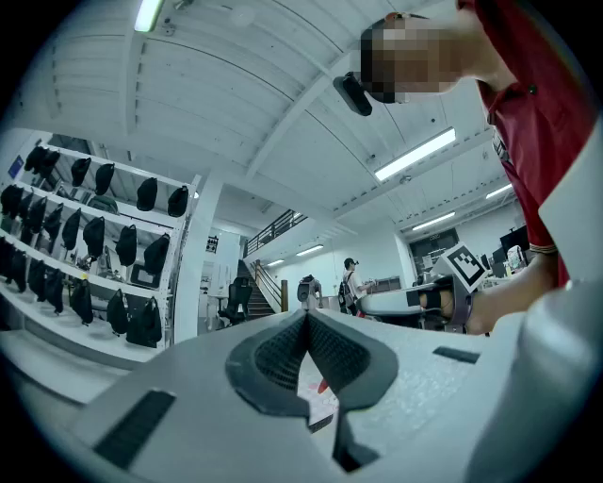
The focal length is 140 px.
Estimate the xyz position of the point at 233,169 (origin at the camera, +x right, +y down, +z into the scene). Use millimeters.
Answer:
(-1020, -1059, 1859)

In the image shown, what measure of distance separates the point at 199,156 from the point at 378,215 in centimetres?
388.4

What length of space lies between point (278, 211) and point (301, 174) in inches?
128.81

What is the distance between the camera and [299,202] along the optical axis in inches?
103.00

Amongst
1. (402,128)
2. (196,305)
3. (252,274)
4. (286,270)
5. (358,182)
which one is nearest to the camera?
(196,305)

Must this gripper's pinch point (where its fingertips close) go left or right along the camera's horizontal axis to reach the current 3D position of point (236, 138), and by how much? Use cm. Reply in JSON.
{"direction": "left", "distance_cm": 87.9}

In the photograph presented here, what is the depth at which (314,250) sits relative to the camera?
488.4 centimetres

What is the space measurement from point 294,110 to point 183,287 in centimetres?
208.1

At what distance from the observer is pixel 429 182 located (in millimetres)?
2206

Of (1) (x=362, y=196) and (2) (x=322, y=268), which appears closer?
(1) (x=362, y=196)

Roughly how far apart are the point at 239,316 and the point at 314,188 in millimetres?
2736

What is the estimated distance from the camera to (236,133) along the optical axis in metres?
1.48

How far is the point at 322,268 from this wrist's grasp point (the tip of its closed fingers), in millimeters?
4499

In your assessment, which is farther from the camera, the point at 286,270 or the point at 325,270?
the point at 286,270

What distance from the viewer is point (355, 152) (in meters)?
1.80

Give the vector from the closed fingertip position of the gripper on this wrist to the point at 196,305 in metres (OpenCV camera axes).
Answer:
(-1.064, 0.591, 1.050)

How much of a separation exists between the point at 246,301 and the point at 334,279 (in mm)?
2565

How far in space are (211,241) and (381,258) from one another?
7.14 m

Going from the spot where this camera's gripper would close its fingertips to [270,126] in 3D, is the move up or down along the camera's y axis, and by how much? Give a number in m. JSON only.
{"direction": "up", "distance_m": 1.456}

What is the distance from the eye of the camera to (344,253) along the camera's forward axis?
13.386ft

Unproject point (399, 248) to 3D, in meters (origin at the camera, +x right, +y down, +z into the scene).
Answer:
(2.494, 0.199, 3.218)

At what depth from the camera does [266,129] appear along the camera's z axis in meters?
1.49

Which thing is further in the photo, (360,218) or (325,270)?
(325,270)

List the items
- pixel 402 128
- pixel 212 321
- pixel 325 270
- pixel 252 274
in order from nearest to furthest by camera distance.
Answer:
pixel 402 128
pixel 212 321
pixel 325 270
pixel 252 274

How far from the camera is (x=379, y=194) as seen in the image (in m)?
2.42

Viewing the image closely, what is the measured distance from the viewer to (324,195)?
2.72 metres

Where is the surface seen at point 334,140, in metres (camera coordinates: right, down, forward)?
(0.437, -1.345, 1.644)
